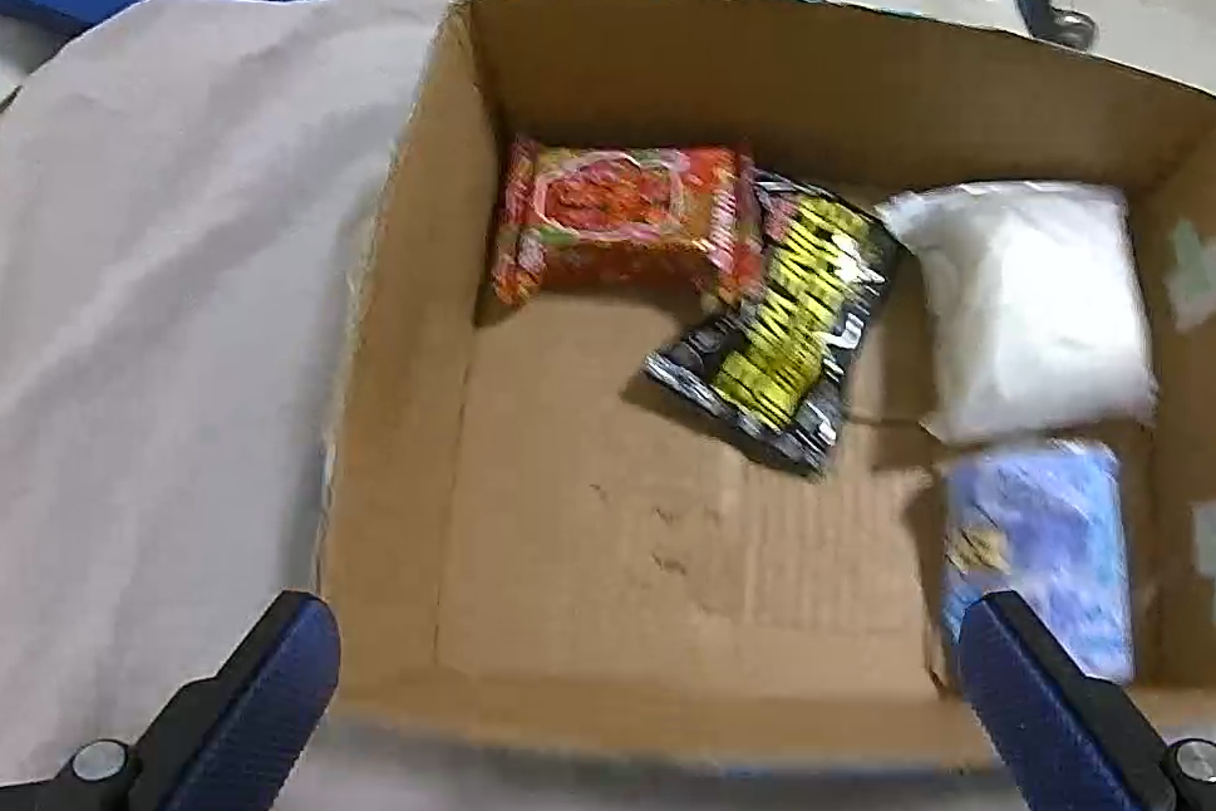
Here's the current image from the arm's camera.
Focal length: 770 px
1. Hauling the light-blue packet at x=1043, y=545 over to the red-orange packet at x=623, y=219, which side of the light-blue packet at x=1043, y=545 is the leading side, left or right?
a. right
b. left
b.
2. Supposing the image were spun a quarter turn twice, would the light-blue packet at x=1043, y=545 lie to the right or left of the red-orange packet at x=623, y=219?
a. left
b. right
a.
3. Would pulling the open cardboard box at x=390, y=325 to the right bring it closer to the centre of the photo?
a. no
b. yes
b.
